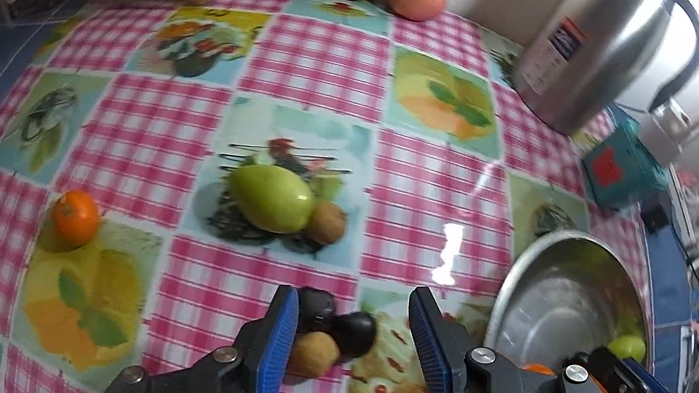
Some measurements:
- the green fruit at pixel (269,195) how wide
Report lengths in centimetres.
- 4.9 centimetres
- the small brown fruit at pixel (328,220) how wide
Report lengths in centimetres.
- 2.2 centimetres
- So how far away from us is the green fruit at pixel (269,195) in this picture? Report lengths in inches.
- 7.1 inches
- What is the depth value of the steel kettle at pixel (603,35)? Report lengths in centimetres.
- 21.4 centimetres
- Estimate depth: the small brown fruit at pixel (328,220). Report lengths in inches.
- 7.6 inches
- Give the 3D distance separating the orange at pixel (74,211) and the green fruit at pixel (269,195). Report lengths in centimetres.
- 13.2 centimetres
